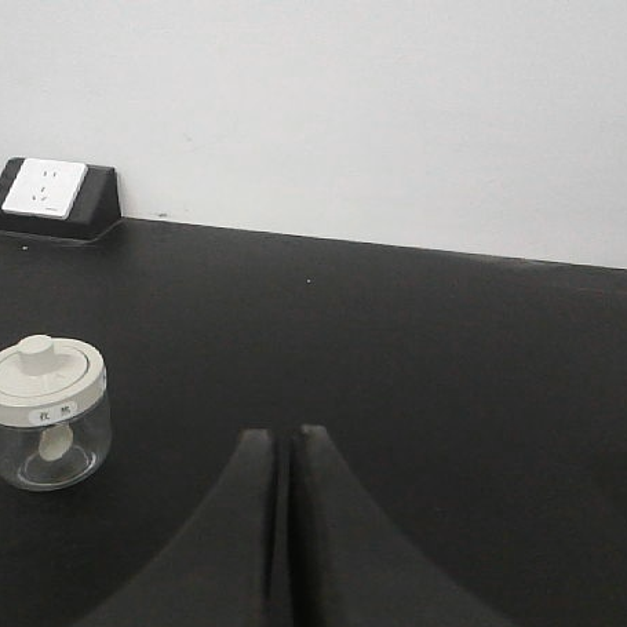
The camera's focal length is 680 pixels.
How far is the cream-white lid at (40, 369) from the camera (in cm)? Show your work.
True size ≈ 6.1 cm
Opposite edges: (40, 335), (40, 426)
Size in pixels = 426 − 335 = 91 px
Depth = focal length × true size / size in pixels = 680 × 6.1 / 91 = 45.6 cm
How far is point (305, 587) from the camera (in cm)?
9.8
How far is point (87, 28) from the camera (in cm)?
81.8
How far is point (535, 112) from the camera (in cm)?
76.1
